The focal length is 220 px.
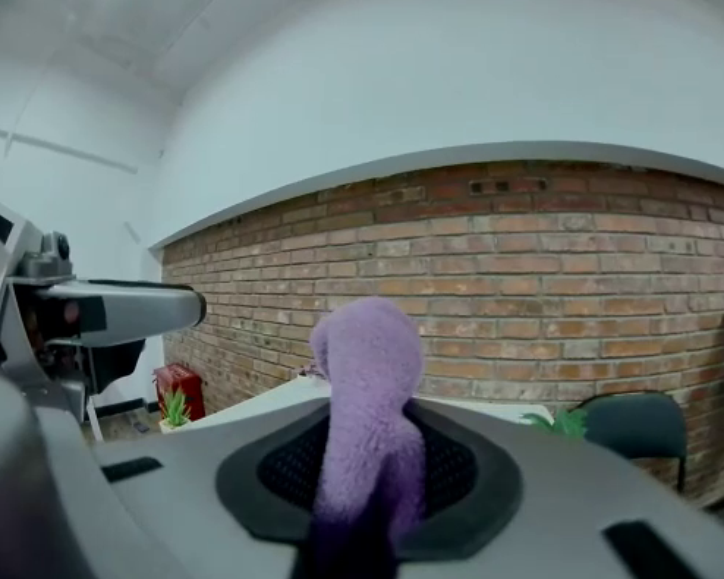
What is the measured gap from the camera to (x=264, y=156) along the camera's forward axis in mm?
752

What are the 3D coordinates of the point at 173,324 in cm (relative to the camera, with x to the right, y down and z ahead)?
(-11.3, 2.1, 11.0)

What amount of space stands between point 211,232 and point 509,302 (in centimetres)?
148.3

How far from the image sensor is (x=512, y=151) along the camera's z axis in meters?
0.435

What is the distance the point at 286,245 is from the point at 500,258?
76.6cm

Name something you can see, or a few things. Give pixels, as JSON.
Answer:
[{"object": "cloth", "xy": [370, 387]}]

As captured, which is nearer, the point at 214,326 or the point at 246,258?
the point at 246,258

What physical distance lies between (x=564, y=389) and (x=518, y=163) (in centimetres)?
65.0

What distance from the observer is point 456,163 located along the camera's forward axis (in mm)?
536

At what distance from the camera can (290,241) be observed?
0.857 m

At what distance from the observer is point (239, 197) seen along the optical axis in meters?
0.808

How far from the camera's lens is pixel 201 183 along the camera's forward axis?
98.9cm

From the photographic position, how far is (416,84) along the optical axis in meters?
0.493

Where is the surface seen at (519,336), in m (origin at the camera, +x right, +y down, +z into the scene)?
(0.417, 0.126, 0.500)

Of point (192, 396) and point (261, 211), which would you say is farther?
point (192, 396)

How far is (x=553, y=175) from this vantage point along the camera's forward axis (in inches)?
17.94

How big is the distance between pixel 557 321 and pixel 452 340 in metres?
0.294

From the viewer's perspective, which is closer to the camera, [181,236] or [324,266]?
[324,266]
